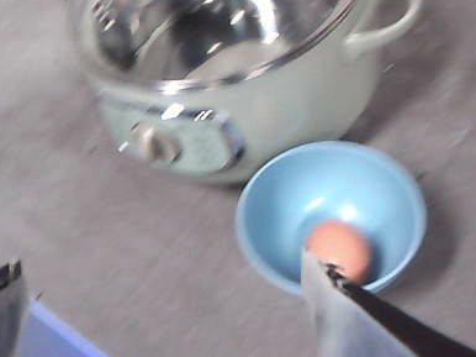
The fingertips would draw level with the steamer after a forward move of 43 cm.
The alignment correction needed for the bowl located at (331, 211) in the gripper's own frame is 12 cm right and 11 cm down.
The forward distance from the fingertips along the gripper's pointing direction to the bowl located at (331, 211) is 27 cm.
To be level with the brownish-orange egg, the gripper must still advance 22 cm.
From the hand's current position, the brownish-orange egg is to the right.
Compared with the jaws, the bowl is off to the right.
